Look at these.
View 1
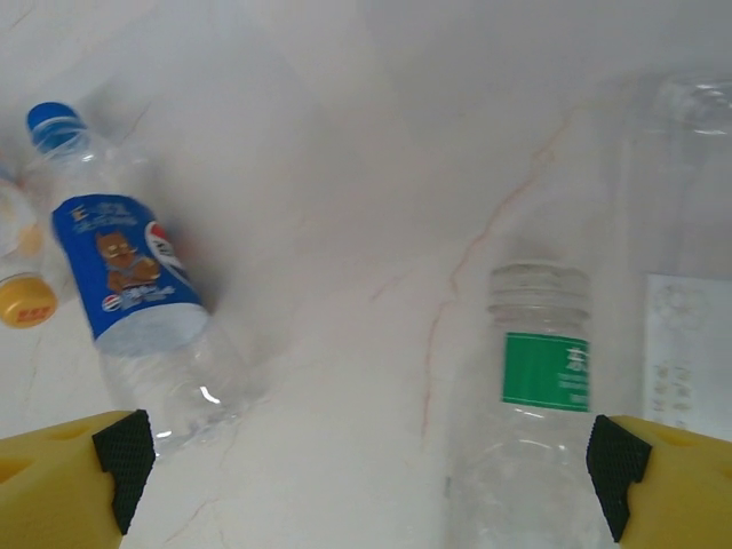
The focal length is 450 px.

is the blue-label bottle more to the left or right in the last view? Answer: left
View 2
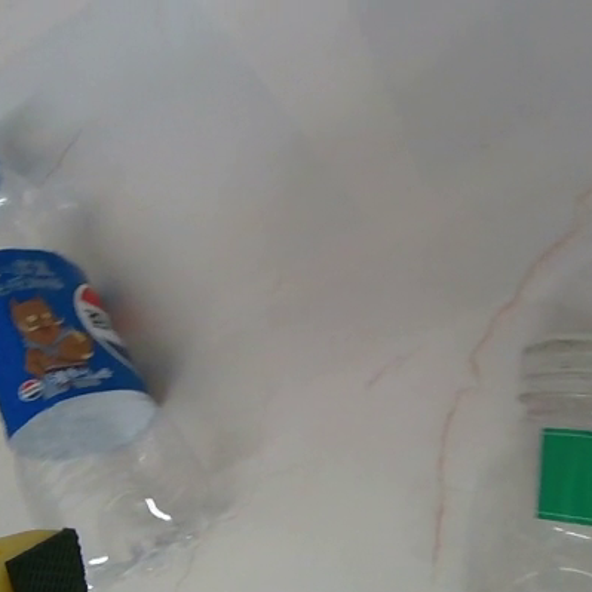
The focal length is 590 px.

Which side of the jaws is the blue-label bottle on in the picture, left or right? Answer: left
